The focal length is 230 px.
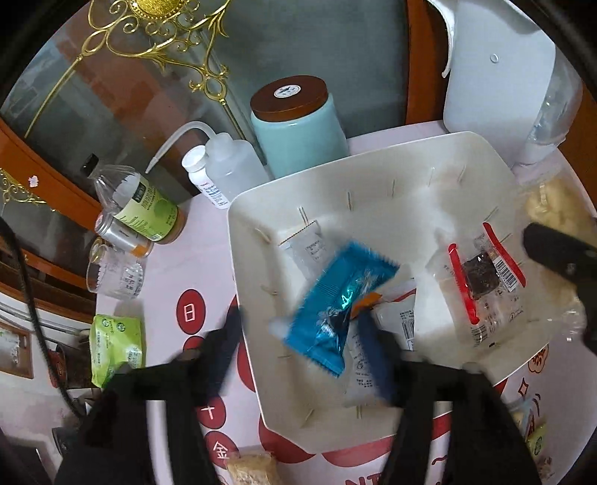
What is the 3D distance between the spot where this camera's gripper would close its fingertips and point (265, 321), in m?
0.093

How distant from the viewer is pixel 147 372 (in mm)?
63

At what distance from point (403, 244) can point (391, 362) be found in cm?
21.3

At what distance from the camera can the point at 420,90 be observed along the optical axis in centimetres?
28.1

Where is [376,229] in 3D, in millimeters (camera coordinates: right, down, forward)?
(98, -29, 271)

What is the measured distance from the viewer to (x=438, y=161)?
0.233 metres

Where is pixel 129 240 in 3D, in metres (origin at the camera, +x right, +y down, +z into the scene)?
(-0.283, -0.021, 0.315)

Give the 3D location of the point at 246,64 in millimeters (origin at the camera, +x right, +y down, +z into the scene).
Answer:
(-67, -253, 226)

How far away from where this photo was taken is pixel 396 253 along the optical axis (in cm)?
25.4

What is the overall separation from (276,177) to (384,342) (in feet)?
0.833

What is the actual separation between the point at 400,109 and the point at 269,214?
13.08 inches

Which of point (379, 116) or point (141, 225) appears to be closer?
point (141, 225)

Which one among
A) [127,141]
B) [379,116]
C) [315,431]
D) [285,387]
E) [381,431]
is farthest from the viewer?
[379,116]

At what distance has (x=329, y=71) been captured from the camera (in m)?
0.262

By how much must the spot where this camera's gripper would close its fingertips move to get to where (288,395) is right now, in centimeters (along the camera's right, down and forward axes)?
(-0.7, 10.3, 6.1)

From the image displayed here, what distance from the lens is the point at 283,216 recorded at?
0.273 m

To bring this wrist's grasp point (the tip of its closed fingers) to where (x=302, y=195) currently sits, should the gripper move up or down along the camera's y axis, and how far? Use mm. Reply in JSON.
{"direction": "up", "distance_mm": 98}

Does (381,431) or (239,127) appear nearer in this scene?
(381,431)

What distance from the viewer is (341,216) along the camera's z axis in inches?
11.29

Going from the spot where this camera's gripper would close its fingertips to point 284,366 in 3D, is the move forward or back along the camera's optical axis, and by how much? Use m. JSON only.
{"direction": "forward", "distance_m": 0.081}

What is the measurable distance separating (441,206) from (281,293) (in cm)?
23.8

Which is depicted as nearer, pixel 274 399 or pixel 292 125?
pixel 274 399

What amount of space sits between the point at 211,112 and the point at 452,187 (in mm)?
367

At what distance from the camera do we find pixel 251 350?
16.9 cm

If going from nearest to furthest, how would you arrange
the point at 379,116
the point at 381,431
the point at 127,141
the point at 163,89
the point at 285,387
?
the point at 381,431 → the point at 285,387 → the point at 163,89 → the point at 127,141 → the point at 379,116

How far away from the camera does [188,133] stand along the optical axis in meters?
0.298

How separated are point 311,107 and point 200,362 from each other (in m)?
0.230
